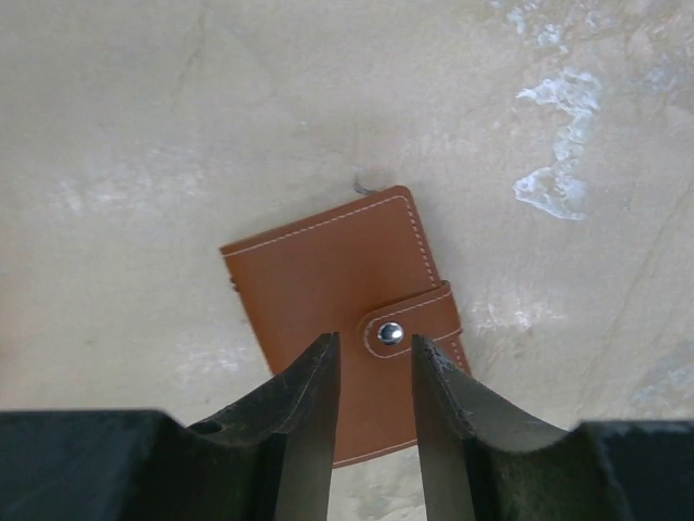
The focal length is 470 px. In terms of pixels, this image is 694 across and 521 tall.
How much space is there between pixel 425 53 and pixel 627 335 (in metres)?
0.15

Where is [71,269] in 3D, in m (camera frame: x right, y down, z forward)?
(-0.115, 0.004, 0.204)

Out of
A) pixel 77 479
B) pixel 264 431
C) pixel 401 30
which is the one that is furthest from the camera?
pixel 401 30

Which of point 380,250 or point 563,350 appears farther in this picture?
point 563,350

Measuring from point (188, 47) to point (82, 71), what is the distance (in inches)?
1.63

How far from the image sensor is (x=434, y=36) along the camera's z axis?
17.8 centimetres

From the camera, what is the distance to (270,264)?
0.602 ft

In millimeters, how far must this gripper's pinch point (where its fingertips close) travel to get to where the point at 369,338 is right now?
36

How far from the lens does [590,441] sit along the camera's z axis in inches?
1.21

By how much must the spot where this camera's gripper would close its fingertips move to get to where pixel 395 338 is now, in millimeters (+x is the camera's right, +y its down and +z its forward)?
(10, 2, 36)

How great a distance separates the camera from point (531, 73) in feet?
0.59

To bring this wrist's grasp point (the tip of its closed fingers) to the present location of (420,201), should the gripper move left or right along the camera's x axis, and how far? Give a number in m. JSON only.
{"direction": "right", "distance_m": 0.021}

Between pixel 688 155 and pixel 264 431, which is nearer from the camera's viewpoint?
pixel 264 431

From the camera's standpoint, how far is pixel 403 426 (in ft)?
0.64

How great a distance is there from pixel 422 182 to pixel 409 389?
3.32 inches

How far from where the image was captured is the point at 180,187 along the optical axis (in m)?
0.20

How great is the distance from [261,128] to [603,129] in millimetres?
137

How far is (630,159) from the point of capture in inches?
7.28

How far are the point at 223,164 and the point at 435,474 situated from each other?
0.493 ft

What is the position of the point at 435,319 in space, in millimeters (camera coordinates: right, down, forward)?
(35, 23, 182)

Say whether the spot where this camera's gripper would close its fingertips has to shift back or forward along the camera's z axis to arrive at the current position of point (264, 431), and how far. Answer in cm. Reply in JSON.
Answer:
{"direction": "back", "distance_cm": 7.5}

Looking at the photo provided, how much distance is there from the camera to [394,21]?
17.8 cm

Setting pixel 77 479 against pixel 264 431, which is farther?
pixel 264 431

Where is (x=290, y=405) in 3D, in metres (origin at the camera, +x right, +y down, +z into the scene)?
(-0.010, 0.026, 0.087)

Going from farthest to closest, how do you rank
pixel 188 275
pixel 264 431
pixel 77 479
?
pixel 188 275, pixel 264 431, pixel 77 479

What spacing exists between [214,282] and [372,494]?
0.12 metres

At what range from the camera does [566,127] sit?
184 mm
